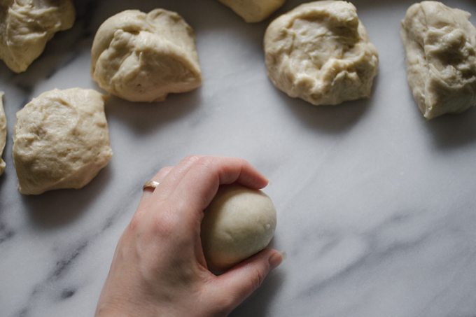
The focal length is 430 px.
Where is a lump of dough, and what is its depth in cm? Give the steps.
Pixel: (145, 55)
Edge pixels: (91, 52), (197, 58)
Size in pixels = √((197 - 91)² + (58 - 52)²) = 106 px
True size ≈ 8.0 cm
Distance = focal length · true size / size in pixels = 430 · 8.0 / 106 = 32.5 cm
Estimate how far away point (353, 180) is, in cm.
31.9
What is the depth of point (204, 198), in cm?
25.1
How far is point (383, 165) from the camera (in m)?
0.32
